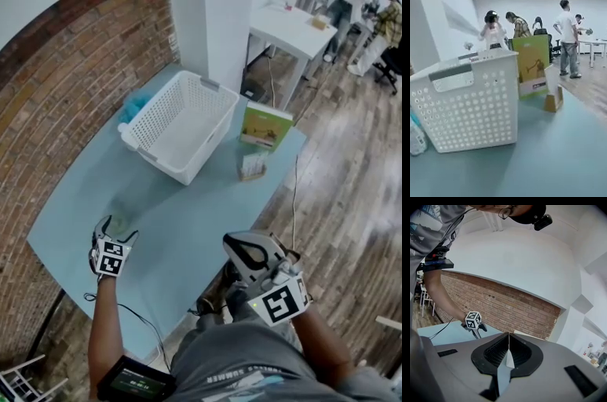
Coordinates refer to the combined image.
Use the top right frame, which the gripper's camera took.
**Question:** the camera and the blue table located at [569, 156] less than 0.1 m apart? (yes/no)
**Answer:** no

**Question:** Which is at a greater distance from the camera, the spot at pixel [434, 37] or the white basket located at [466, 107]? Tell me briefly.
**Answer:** The spot at pixel [434, 37] is farther.

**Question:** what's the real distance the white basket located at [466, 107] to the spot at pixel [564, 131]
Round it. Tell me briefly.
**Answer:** It's about 0.27 m.

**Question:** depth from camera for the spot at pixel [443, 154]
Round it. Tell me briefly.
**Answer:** It's about 0.33 m away.

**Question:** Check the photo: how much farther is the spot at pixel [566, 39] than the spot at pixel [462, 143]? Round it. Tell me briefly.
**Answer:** Looks like 3.01 m.

